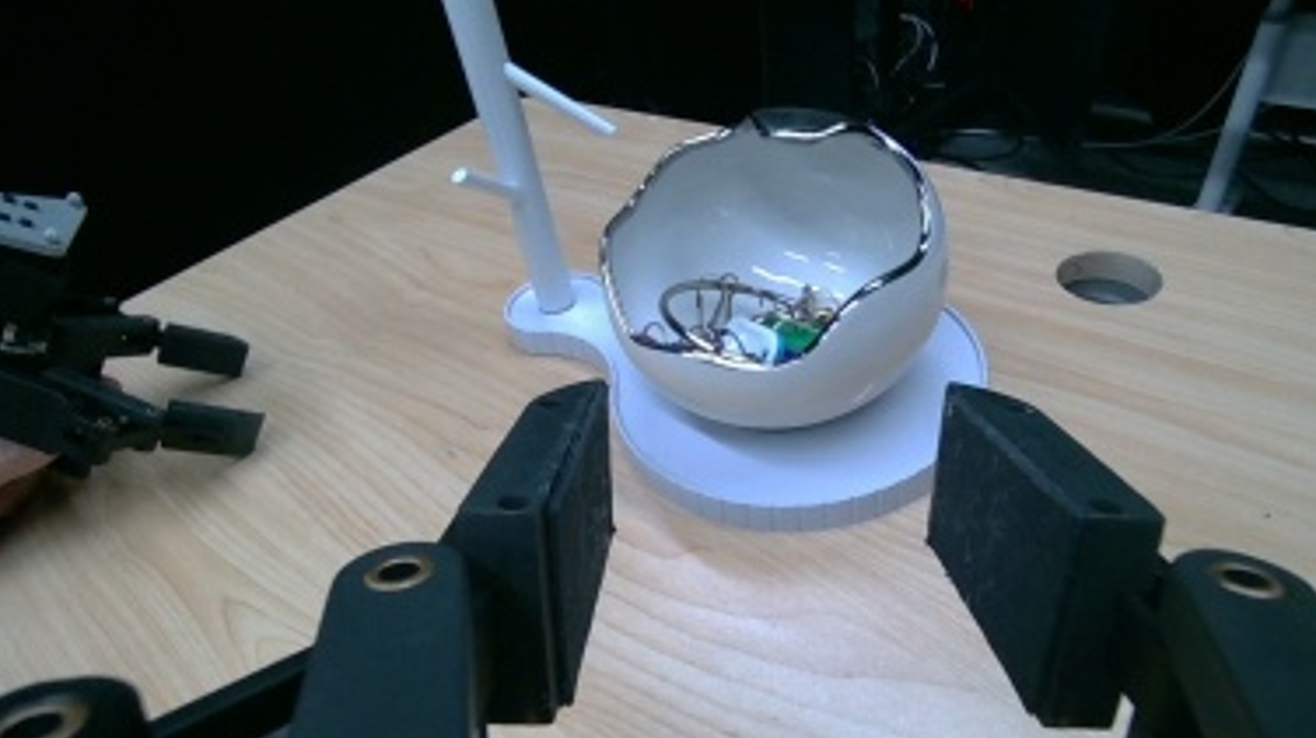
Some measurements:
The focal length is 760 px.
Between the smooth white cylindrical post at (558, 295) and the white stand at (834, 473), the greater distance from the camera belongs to the smooth white cylindrical post.
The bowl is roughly 12.6 cm across.
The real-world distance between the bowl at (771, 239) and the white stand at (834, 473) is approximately 12.3 cm.
